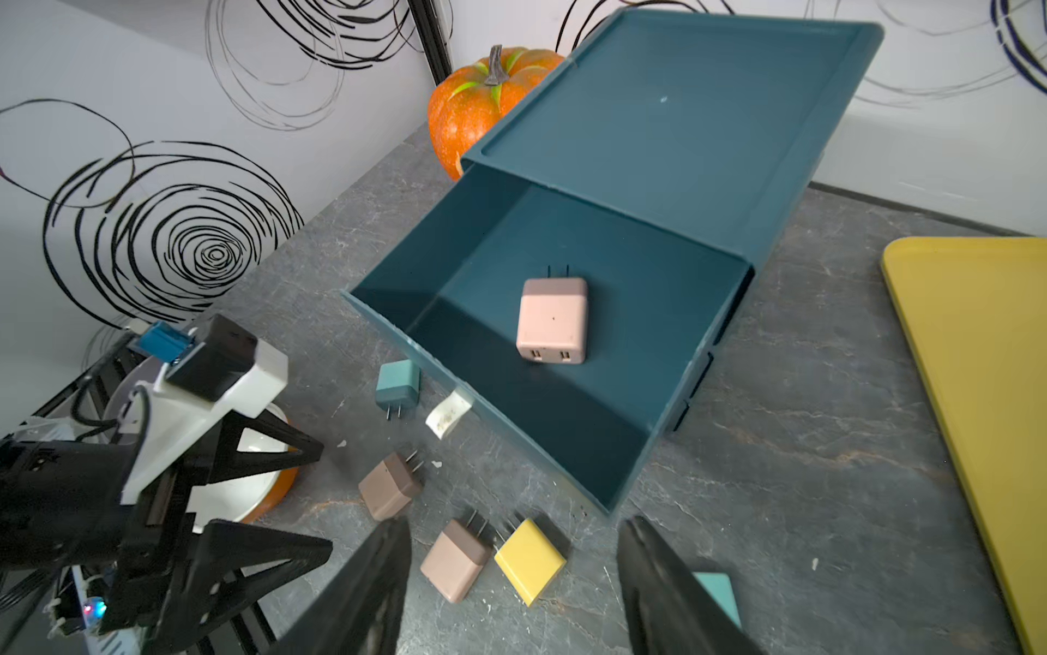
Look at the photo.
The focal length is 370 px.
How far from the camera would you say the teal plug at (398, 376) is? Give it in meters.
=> The depth is 0.406 m.
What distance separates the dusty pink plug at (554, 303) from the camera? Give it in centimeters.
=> Somewhere near 22.3 cm.
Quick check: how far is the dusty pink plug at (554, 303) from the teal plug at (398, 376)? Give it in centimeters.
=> That's roughly 24.7 cm.
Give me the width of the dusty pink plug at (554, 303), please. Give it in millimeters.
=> Looks like 41 mm.
